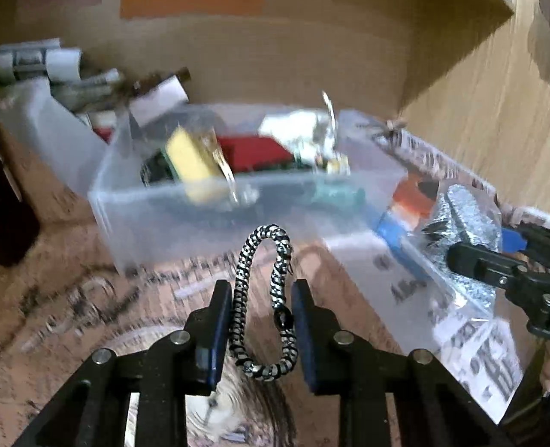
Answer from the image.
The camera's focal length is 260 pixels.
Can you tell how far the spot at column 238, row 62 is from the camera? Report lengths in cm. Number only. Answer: 34.6
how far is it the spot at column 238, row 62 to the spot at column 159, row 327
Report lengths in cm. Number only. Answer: 37.0
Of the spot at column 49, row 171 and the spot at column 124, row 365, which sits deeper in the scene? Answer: spot at column 49, row 171
